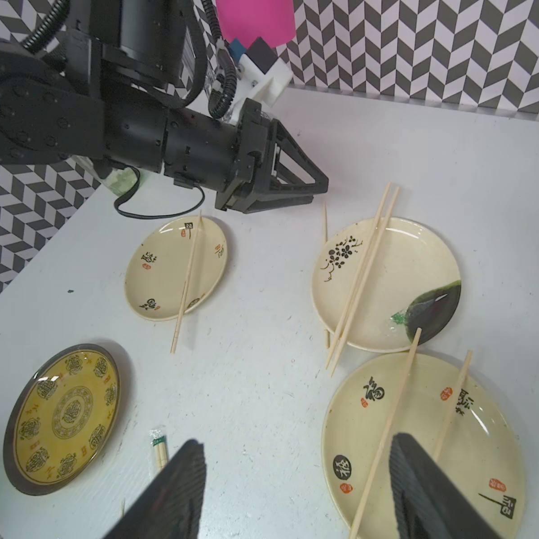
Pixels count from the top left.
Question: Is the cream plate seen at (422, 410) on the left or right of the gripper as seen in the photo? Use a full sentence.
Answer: Horizontally, the cream plate seen at (422, 410) is offset from the gripper to the right.

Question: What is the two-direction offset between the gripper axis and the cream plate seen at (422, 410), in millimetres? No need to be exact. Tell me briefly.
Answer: It's 129mm to the right and 129mm down.

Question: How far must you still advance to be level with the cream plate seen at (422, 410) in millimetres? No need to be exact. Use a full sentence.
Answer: Counting only the direction the gripper points, the cream plate seen at (422, 410) is ahead of the jaw tips by 132mm.

